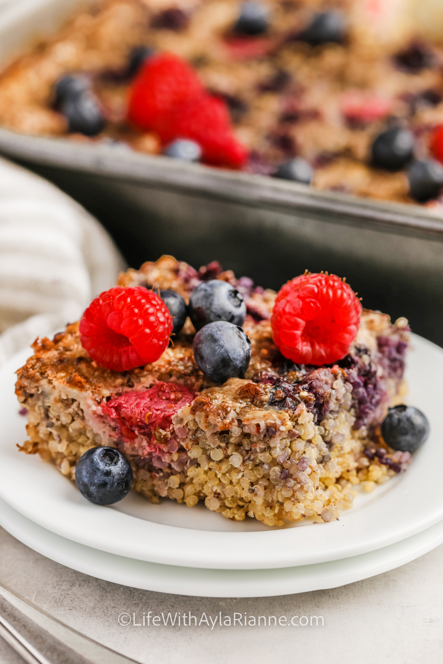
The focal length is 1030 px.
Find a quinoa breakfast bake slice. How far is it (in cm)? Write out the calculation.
Location: (212, 412)
Edge pixels: (19, 379), (421, 415)
Size in the image = √((421 - 19)² + (415 - 379)²) = 404 px
Physical size ≈ 9.5 cm
Distance from the camera = focal length × physical size / size in the image = 1030 × 9.5 / 404 = 24.2 cm
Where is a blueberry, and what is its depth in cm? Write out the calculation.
Location: (222, 350)
Edge pixels: (207, 325), (237, 377)
Size in the image = √((237 - 207)² + (377 - 325)²) = 60 px
Physical size ≈ 1.4 cm
Distance from the camera = focal length × physical size / size in the image = 1030 × 1.4 / 60 = 24.0 cm
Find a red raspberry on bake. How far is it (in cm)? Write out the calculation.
Location: (315, 318)
Edge pixels: (295, 362), (335, 276)
Size in the image = √((335 - 295)² + (362 - 276)²) = 95 px
Physical size ≈ 2.2 cm
Distance from the camera = focal length × physical size / size in the image = 1030 × 2.2 / 95 = 23.9 cm
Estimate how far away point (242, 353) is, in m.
0.24
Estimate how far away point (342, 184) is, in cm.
34.4
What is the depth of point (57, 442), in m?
0.25
